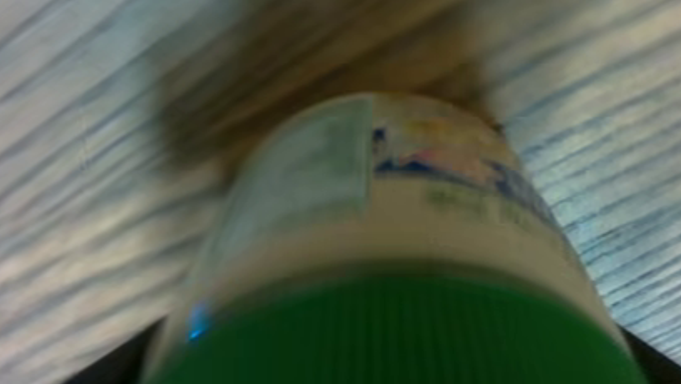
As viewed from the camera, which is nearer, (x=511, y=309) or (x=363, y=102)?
(x=511, y=309)

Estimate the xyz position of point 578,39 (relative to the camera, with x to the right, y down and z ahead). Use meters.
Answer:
(0.049, -0.031, 0.104)

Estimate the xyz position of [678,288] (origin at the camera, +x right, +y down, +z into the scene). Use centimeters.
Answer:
(8.7, 2.5, 13.3)

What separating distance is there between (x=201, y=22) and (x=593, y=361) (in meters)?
0.089

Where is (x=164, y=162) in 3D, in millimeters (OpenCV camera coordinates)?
(-37, -7, 121)

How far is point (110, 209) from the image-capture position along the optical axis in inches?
4.97

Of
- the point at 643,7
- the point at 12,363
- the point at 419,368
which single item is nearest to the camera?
the point at 419,368

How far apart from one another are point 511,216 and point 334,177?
0.027 metres

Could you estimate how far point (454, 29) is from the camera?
0.105m

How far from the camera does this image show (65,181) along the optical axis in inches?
4.86

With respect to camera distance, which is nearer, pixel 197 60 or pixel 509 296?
pixel 509 296

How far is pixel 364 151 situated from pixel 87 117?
0.208 feet

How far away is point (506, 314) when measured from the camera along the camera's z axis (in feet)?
0.203

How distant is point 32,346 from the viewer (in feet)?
0.478

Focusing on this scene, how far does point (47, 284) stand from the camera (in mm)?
137

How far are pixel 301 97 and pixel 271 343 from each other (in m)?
0.063

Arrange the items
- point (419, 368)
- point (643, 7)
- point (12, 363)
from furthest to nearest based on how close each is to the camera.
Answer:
point (12, 363), point (643, 7), point (419, 368)

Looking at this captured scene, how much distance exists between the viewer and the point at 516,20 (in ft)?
0.339

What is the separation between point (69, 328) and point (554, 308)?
12.1 cm

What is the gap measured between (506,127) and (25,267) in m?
0.115

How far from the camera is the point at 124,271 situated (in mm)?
134

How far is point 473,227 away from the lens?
0.239 ft

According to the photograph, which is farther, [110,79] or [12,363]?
[12,363]
